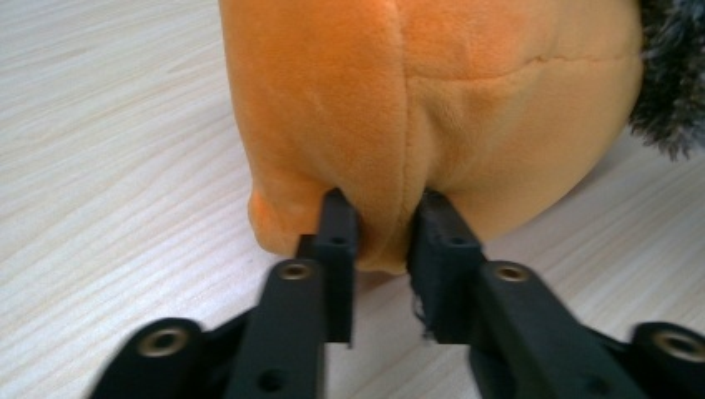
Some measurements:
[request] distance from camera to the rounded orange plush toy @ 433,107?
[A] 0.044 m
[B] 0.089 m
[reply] B
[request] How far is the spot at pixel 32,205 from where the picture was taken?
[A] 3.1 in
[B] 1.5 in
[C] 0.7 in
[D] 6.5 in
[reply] D
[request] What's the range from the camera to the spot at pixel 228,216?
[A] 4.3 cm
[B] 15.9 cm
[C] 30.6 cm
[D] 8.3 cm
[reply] B
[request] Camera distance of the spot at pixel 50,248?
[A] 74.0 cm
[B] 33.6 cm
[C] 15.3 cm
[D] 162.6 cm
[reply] C
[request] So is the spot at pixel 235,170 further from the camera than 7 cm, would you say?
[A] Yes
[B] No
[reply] A
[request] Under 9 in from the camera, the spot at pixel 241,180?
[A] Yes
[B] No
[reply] A
